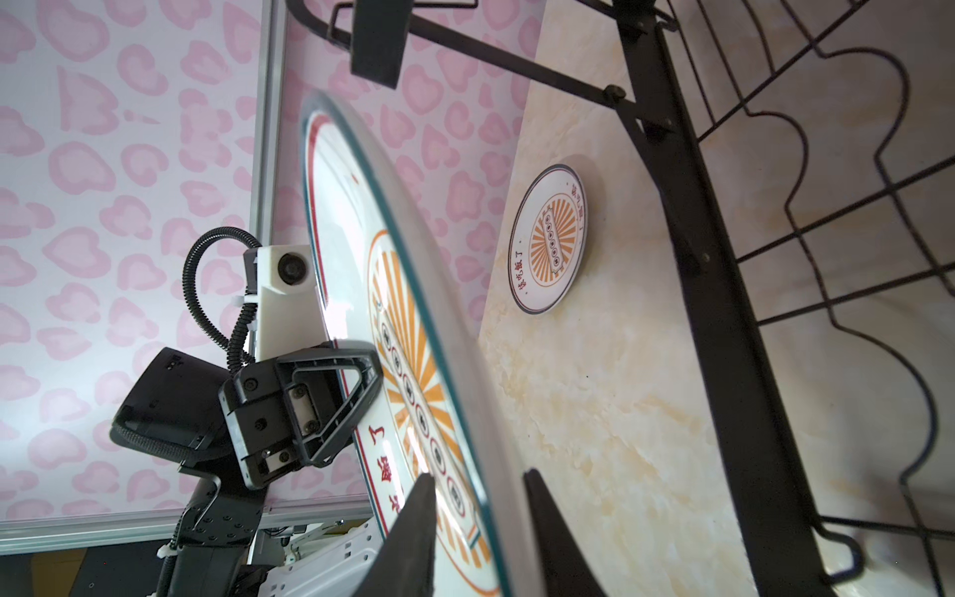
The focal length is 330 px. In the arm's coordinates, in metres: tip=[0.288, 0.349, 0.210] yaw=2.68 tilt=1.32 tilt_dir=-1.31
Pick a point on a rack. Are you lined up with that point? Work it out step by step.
Rack: at (781, 519)
Going straight down, the gripper lands at: (864, 469)
Gap right in the image ≈ -0.015 m
Gap up in the image ≈ -0.020 m
Image right, in the arm's axes = (cos(yaw), sin(yaw)) = (cos(2.68), sin(2.68)) = (-0.895, 0.445)
Image up, in the arm's axes = (-sin(yaw), cos(yaw)) = (-0.445, -0.895)
Move = gap right · image right + gap up · image up = -0.015 · (-0.895, 0.445) + (-0.020) · (-0.445, -0.895) = (0.022, 0.011) m
Target = tip + move = (0.288, 0.349) + (0.022, 0.011) = (0.310, 0.360) m
Distance to move = √(0.022² + 0.011²) = 0.025 m
Lined up (within 0.02 m)? 0.025 ≥ 0.02, so no
